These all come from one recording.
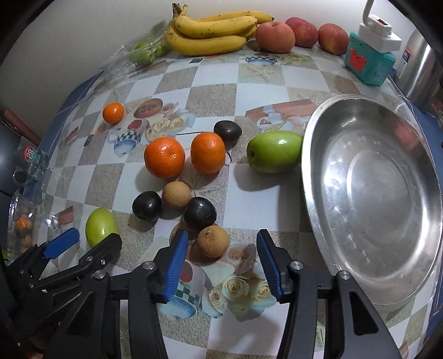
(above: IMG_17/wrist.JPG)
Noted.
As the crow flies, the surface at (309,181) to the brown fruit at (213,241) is 83 mm.
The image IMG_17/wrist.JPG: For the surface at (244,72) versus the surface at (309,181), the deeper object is the surface at (244,72).
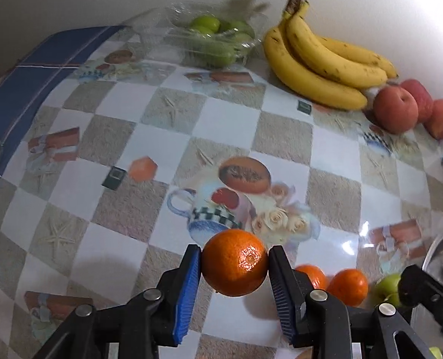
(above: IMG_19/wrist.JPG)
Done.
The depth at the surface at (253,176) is 232 mm.
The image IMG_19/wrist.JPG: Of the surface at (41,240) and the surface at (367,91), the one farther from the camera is the surface at (367,91).
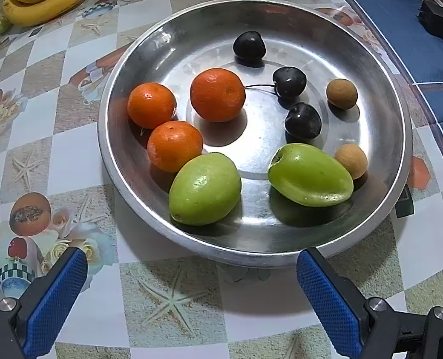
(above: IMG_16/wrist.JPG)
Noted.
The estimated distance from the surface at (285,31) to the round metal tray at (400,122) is 134 mm.
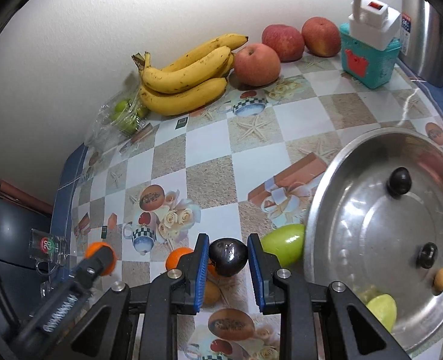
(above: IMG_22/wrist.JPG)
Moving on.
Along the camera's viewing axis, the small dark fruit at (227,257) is 110 mm out.
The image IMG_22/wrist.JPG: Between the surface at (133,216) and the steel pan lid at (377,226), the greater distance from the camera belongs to the surface at (133,216).
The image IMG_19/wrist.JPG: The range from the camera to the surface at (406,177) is 244 mm.
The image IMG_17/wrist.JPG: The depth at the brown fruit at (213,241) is 120 mm.
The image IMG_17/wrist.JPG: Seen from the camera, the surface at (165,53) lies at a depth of 282 mm.
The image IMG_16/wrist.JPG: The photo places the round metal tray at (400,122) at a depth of 156 mm.
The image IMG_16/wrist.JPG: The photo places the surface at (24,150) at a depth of 203 mm.
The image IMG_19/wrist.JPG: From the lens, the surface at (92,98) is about 269 mm away.
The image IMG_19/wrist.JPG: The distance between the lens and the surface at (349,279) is 159 mm.
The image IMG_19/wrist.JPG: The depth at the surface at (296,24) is 251 mm.
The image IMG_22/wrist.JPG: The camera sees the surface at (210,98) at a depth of 274 mm.
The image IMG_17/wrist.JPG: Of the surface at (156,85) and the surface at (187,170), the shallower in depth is the surface at (187,170).
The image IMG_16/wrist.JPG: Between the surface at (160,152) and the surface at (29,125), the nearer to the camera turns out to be the surface at (160,152).
